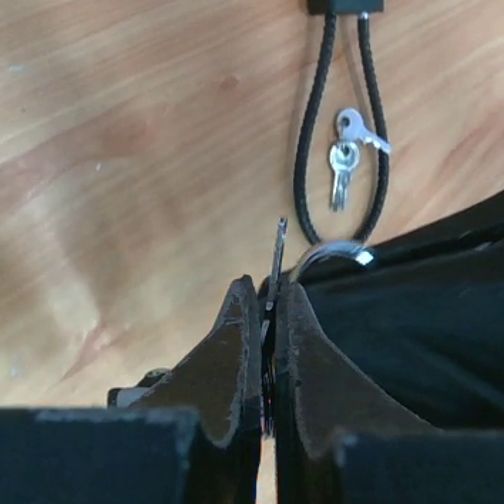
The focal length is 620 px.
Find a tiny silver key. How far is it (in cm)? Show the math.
Position in the image: (346, 153)
Edge pixels: (344, 141), (344, 208)
Size in the image = 208 − 141 = 67 px
True size ≈ 3.1 cm
Depth = focal length × true size / size in the image = 620 × 3.1 / 67 = 28.7 cm
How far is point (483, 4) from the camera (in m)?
0.354
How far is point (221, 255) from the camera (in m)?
0.249
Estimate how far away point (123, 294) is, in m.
0.222
